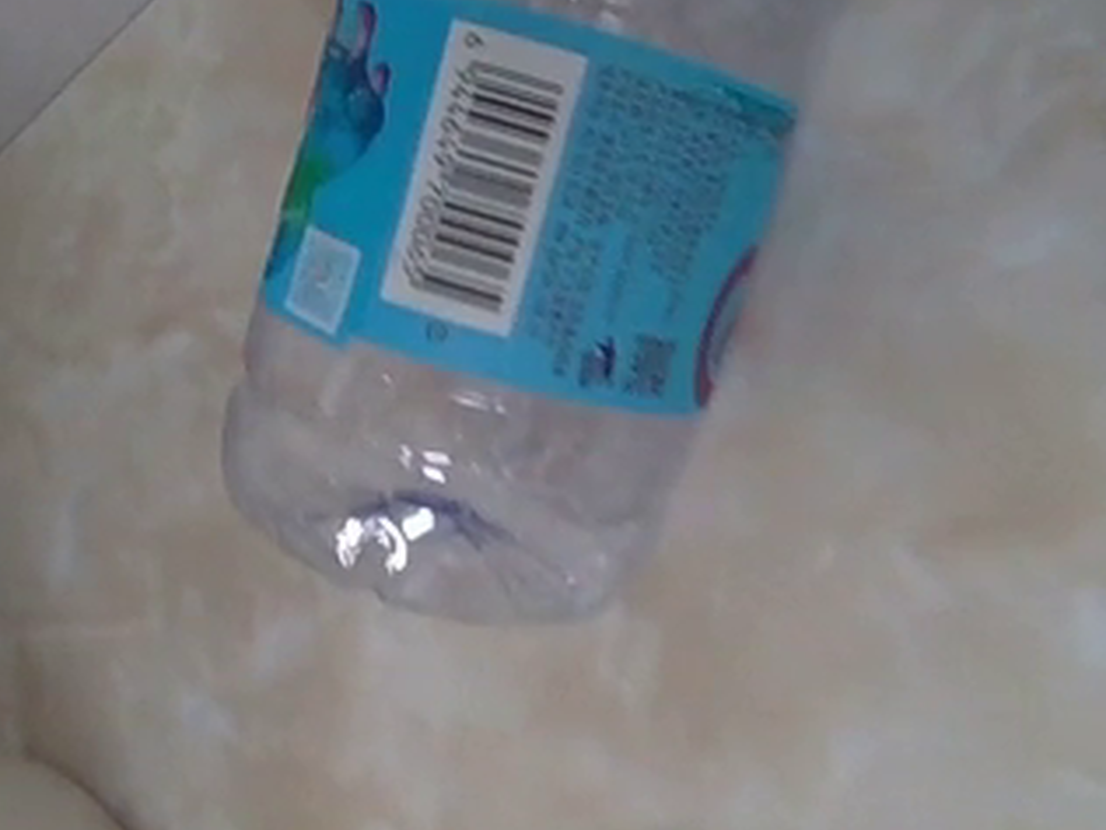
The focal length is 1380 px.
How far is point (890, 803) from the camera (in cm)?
20.6
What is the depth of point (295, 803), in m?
0.295
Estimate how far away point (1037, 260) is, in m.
0.195
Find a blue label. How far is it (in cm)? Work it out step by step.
Location: (526, 201)
Opposite edges: (307, 141), (752, 266)
Span in the image = √((752 − 307)² + (266 − 141)²) = 462 px
Actual span ≈ 6.5 cm
Distance from the camera = focal length × actual span / span in the image = 1380 × 6.5 / 462 = 19.4 cm
